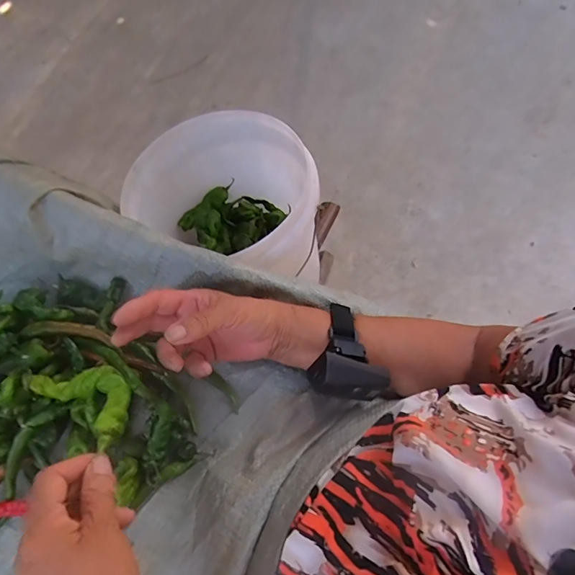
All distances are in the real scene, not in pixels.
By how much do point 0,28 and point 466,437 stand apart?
199.4cm

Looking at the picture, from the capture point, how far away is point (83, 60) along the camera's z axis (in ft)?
4.537

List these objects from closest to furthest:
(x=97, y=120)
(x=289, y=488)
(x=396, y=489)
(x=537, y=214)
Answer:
(x=396, y=489) < (x=289, y=488) < (x=537, y=214) < (x=97, y=120)

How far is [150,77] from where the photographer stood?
131.2cm

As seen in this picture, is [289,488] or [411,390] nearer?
[289,488]

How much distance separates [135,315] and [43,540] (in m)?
0.167

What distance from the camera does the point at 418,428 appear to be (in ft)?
0.885

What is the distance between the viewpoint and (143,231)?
425 millimetres

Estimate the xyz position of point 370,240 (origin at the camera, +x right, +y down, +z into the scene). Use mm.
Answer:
(210, -120, 1030)

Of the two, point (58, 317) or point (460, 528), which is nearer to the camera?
point (460, 528)

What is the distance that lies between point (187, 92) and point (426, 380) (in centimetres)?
123.8

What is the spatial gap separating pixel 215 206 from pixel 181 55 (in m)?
0.932

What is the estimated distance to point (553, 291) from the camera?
3.071 feet

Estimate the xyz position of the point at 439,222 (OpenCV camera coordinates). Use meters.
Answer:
(0.399, -0.171, 1.058)

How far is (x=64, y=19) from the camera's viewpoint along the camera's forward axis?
1.492m

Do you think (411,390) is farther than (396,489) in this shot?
Yes

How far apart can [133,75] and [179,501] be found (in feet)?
4.472

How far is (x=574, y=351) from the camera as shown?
270mm

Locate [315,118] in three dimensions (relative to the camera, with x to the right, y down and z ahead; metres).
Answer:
(0.084, -0.510, 1.225)

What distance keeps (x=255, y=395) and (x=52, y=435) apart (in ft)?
0.645

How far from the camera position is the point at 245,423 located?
40.6 centimetres

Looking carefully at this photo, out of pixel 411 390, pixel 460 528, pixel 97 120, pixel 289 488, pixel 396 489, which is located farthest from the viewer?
pixel 97 120

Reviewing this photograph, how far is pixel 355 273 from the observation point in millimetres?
988
